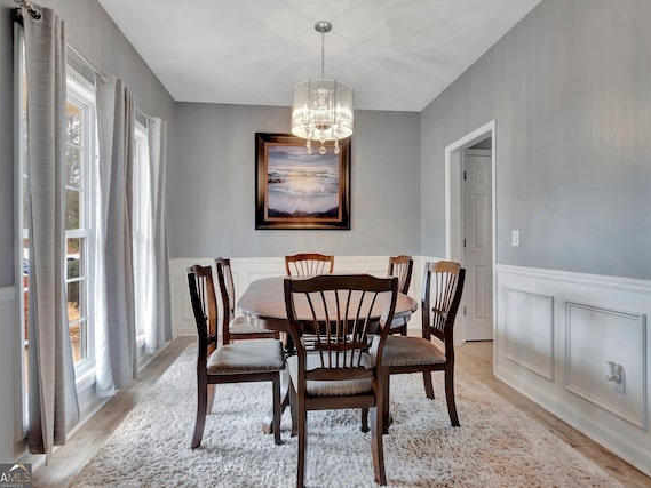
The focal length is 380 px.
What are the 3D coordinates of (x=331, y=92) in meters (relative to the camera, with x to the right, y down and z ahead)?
(0.04, -1.08, 2.68)

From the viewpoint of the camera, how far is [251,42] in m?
3.02

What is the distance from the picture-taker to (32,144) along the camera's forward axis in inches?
69.7

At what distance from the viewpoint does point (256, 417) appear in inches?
91.5

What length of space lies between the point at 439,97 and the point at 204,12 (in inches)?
102

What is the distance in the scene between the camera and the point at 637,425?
1.87m

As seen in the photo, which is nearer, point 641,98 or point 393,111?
point 641,98

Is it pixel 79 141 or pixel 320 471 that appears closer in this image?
pixel 320 471

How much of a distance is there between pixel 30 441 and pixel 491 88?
150 inches

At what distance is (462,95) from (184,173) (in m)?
3.09

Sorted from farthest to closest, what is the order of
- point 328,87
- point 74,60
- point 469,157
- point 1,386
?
point 469,157, point 328,87, point 74,60, point 1,386

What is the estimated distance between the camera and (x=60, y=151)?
1888 millimetres

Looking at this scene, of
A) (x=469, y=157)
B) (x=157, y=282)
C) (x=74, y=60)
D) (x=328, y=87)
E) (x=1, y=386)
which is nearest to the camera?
(x=1, y=386)

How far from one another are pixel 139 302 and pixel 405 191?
3.21m

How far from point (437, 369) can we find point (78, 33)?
2.88 metres

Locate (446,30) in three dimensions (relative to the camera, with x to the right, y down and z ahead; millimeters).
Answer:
(913, -1611, 2839)

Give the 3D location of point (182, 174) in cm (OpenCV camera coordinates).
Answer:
(-165, -81, 435)

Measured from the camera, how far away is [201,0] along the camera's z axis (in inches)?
97.7

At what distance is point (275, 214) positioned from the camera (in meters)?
4.43

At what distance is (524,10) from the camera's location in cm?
261

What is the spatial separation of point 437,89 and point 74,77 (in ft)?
10.7

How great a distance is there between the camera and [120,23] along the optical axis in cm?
275

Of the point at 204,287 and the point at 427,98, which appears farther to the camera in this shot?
the point at 427,98
